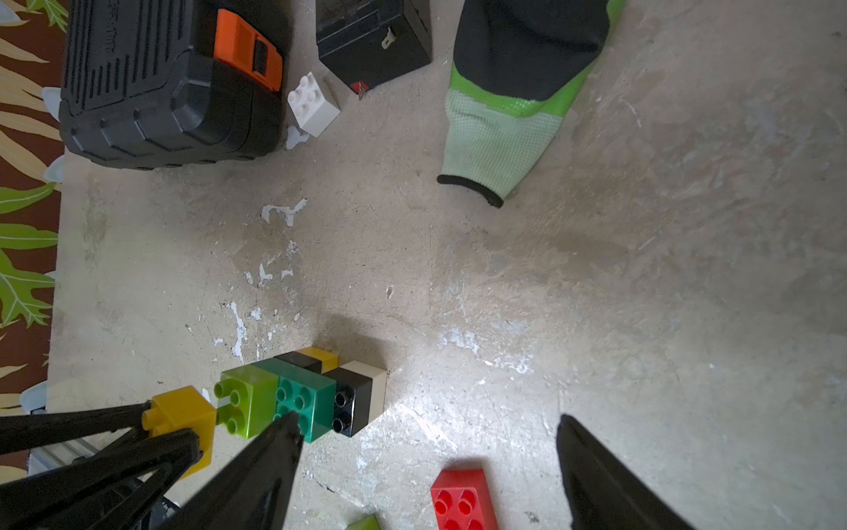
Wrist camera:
> How far must the arm move sideways so the gripper is aligned with the white brick?
A) 91 mm to the left
B) 91 mm to the right
A
> How far does the hand have to reach forward to get level with the white brick?
A) 210 mm
B) 384 mm
A
> Which way, up or down in the wrist camera picture, should the jaws move so they point straight at the white brick?
A) up
B) down
A
